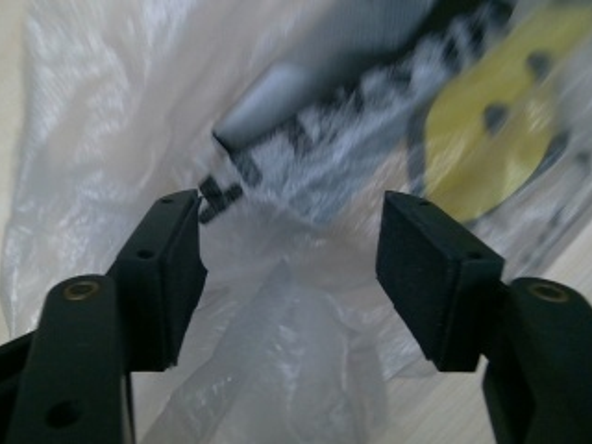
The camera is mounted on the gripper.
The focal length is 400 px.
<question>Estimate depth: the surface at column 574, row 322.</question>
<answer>6.8 centimetres</answer>
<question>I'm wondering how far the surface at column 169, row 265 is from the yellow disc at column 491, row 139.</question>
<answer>15.5 centimetres</answer>
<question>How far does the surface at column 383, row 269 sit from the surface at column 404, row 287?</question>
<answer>1.3 centimetres</answer>
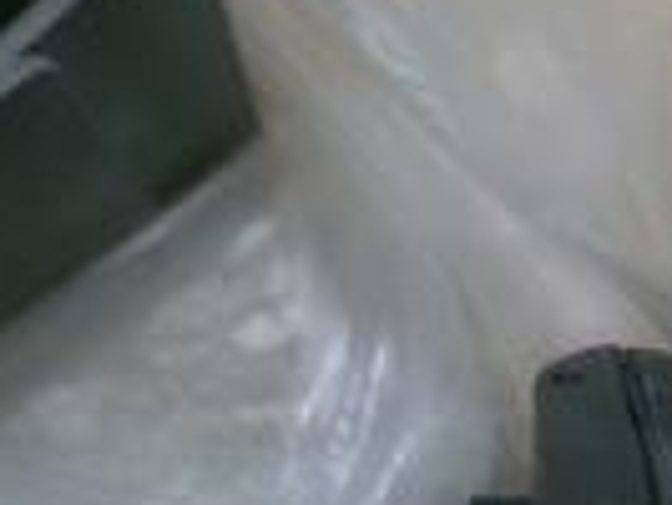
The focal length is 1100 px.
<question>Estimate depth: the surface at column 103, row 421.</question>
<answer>13.8 centimetres</answer>
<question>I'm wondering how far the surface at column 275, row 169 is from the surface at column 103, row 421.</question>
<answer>3.9 centimetres</answer>
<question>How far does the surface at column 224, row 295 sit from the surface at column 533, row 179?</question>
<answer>4.2 centimetres</answer>
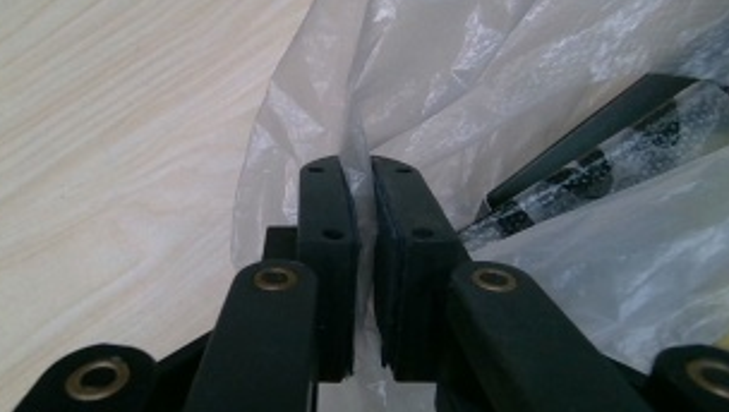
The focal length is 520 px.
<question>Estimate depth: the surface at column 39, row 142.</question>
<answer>20.9 centimetres</answer>
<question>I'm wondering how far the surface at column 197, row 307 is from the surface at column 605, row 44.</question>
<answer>17.2 centimetres</answer>
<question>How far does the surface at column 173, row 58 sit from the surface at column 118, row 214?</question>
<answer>7.1 centimetres</answer>
